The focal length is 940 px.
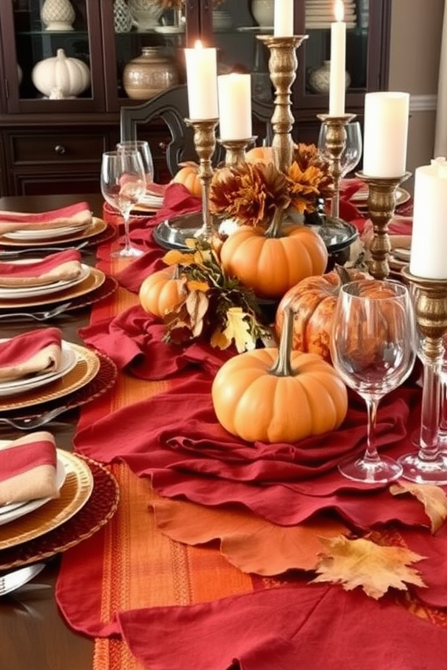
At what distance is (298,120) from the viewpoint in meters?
3.75

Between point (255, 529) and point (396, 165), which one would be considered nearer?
point (255, 529)

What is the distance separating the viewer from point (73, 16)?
12.1ft

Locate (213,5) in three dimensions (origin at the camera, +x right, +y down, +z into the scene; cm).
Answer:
(-4, -131, 368)

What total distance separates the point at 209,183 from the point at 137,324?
266 mm

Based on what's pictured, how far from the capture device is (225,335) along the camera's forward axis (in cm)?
133

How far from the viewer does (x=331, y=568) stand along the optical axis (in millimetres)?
860

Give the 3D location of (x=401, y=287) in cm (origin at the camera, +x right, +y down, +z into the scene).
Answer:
(19, -5, 98)

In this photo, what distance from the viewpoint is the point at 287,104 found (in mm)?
1443

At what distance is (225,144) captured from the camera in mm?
1545

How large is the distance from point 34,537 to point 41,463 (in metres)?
0.08

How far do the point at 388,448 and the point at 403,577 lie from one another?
0.26m

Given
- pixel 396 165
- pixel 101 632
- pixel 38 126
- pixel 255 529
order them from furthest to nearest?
pixel 38 126
pixel 396 165
pixel 255 529
pixel 101 632

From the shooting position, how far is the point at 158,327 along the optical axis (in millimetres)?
1453

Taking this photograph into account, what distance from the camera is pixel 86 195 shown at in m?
2.63

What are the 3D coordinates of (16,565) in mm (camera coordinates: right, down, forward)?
(-186, 207, 881)

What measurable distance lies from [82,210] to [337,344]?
4.43ft

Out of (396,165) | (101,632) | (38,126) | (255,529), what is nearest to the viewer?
(101,632)

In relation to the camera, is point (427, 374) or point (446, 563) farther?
point (427, 374)

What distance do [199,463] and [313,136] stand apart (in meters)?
2.96

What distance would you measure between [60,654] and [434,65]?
12.9ft

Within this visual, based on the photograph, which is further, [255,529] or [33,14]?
[33,14]

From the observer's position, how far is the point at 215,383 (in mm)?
1102
